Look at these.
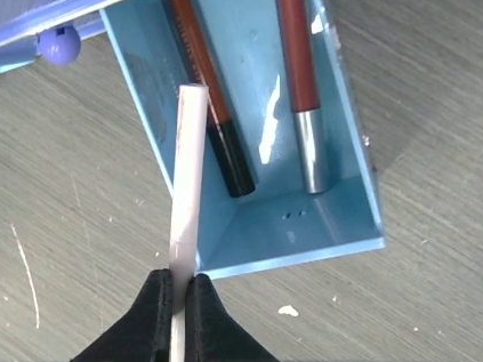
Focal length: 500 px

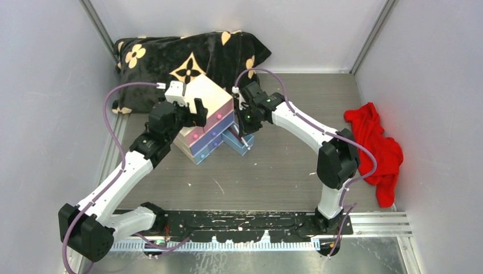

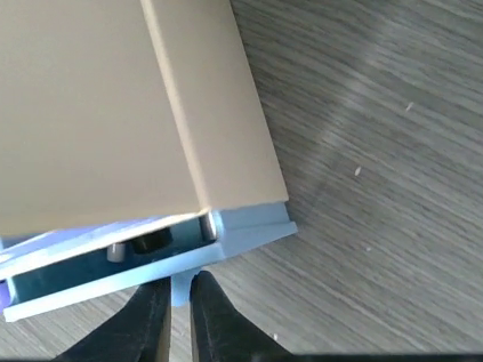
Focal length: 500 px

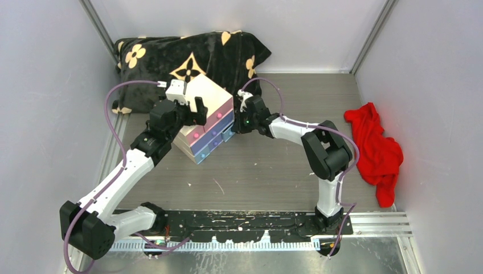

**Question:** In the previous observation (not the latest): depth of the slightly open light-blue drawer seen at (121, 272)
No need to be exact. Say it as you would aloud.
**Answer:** thirteen centimetres

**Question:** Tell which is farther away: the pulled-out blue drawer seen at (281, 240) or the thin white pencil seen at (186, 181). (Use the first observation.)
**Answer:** the pulled-out blue drawer

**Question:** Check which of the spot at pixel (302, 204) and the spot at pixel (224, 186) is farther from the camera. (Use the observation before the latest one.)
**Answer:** the spot at pixel (302, 204)

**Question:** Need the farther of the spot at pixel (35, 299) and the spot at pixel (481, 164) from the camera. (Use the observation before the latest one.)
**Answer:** the spot at pixel (481, 164)

